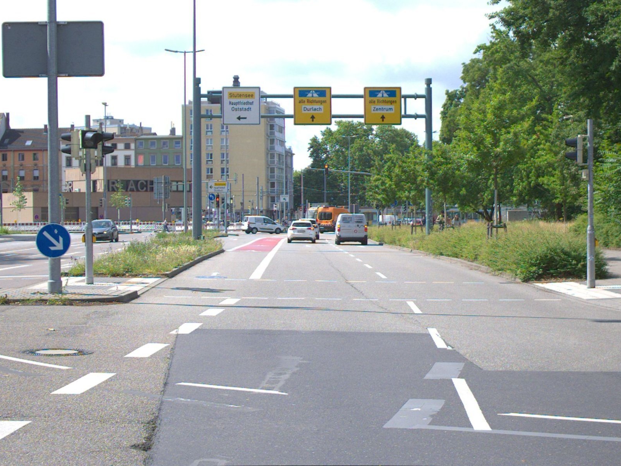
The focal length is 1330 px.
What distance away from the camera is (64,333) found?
16.2 metres

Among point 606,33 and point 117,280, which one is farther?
point 606,33

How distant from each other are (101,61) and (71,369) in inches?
452

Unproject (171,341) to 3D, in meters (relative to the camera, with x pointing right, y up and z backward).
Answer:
(-1.60, -1.24, -15.31)

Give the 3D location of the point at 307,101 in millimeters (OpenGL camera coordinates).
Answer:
(-145, 6000, -61127)

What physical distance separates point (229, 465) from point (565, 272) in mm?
23733

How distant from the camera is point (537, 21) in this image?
4941 centimetres

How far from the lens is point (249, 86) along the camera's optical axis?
60.9 metres

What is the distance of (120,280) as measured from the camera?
27479 millimetres

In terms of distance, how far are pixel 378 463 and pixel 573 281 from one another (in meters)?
21.6

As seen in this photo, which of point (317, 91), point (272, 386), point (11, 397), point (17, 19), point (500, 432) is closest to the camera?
point (500, 432)

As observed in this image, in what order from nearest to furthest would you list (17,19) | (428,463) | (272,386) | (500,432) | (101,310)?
(428,463) < (500,432) < (272,386) < (101,310) < (17,19)

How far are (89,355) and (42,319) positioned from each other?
449cm

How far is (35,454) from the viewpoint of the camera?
8233 mm

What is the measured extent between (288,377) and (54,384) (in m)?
2.08

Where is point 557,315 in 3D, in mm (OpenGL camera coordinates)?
(3810, -1267, -20457)

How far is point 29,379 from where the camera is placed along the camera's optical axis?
38.7 feet

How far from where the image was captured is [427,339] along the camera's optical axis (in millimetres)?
16058

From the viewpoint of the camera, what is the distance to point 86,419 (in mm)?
9572

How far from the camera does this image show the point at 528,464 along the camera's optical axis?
8.00 m

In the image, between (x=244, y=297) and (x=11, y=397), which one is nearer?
(x=11, y=397)

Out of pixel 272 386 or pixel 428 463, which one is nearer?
pixel 428 463

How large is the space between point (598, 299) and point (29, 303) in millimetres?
10032
